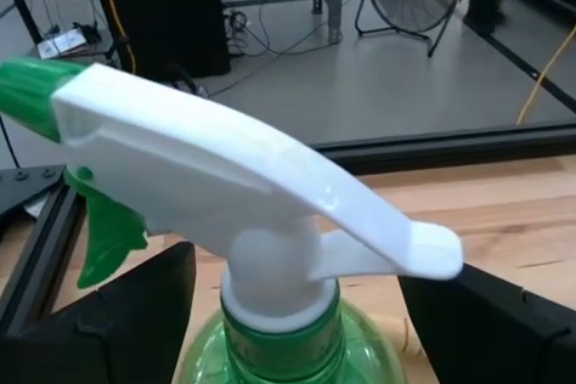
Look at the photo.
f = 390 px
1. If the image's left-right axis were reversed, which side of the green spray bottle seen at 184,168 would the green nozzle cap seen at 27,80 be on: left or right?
Right
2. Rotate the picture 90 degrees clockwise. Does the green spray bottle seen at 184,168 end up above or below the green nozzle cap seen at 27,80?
Below
